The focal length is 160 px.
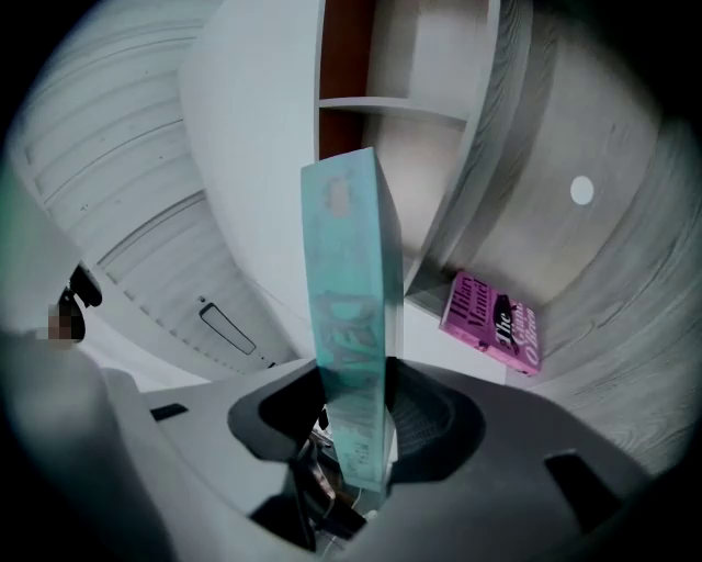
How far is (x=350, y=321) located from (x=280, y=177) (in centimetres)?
61.2

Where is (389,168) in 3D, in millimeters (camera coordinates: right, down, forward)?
(70, -230, 301)

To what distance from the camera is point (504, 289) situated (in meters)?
0.309

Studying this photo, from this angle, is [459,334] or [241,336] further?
[241,336]

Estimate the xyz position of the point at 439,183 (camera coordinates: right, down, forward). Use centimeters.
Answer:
(15.7, -18.1, 26.8)

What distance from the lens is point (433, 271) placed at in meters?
0.379

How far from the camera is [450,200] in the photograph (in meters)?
0.178

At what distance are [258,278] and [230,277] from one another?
67.3cm

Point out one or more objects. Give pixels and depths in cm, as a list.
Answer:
- pink book (490, 322): 26.5 cm

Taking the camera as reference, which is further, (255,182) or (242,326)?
(242,326)

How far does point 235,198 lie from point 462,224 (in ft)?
3.526

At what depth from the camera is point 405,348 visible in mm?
715

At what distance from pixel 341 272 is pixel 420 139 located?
32.1 centimetres

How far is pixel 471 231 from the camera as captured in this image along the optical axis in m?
0.287

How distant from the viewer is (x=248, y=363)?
8.721ft

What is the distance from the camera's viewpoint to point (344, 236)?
0.229 feet

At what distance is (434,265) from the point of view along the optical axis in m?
0.374

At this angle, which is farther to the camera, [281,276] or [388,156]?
[281,276]
